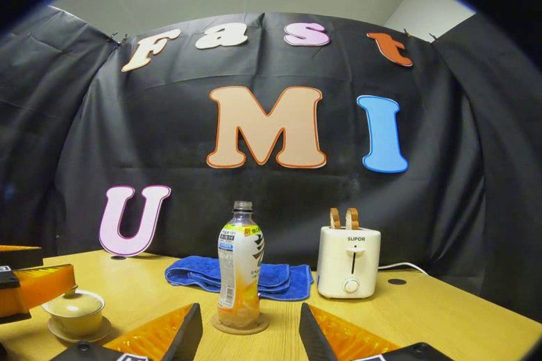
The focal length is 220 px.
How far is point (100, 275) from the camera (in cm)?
44.6
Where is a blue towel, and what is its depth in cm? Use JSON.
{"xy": [285, 282], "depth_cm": 48.8}
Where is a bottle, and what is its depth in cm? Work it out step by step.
Pixel: (242, 242)
Edge pixels: (219, 264), (260, 264)
Apparent size = 260 - 219 = 41 px
True size ~ 5.5 cm
Depth = focal length * true size / apparent size = 220 * 5.5 / 41 = 29.5 cm
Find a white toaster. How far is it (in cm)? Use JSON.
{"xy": [350, 246], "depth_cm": 40.5}
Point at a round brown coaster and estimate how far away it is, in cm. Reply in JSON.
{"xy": [260, 324], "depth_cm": 31.6}
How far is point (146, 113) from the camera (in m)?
0.705
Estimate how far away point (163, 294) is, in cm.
40.6
